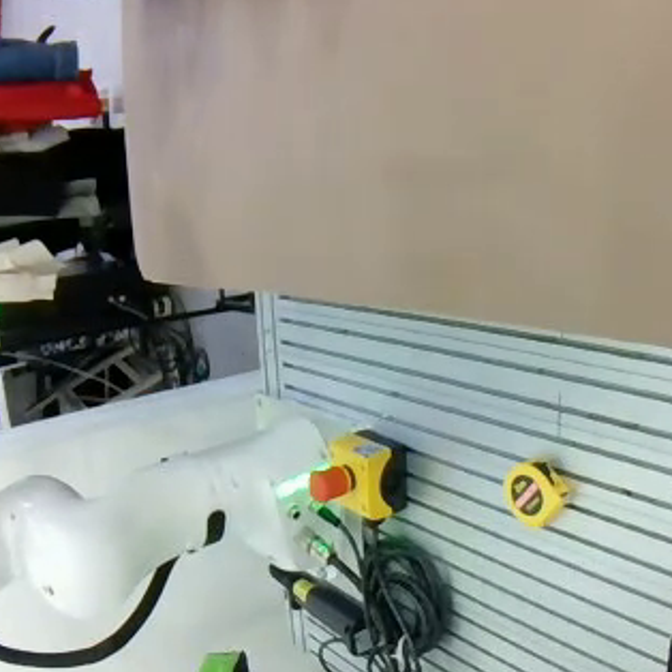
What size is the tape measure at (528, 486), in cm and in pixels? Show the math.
Actual size ≈ 6.1 cm
Edges: (512, 470), (557, 515)
Size in pixels = √((557 − 512)² + (515 − 470)²) = 64 px
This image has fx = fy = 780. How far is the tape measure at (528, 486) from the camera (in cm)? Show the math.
Distance = focal length × actual size ÷ size in pixels = 780 × 6.1 ÷ 64 = 74.3 cm
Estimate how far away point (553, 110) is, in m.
0.447
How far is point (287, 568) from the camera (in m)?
1.016
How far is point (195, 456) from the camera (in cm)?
89.6
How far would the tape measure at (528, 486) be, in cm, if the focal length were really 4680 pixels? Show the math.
Distance = focal length × actual size ÷ size in pixels = 4680 × 6.1 ÷ 64 = 446.1 cm
